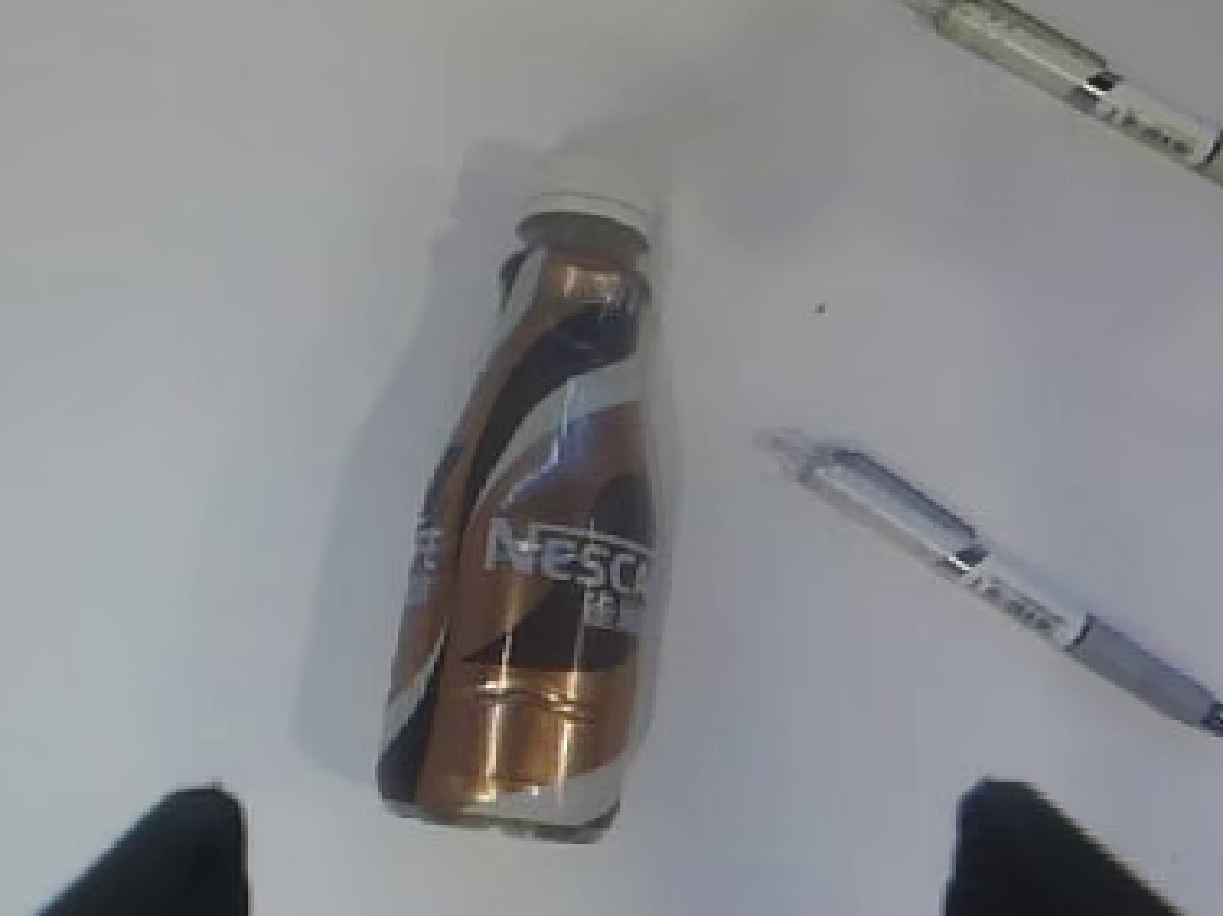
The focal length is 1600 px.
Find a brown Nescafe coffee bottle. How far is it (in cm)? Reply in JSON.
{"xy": [513, 709], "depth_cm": 35.2}
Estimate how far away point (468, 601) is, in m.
0.36
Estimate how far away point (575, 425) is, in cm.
36.9
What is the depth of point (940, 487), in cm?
43.0
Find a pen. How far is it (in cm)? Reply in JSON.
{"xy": [882, 500], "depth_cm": 42.0}
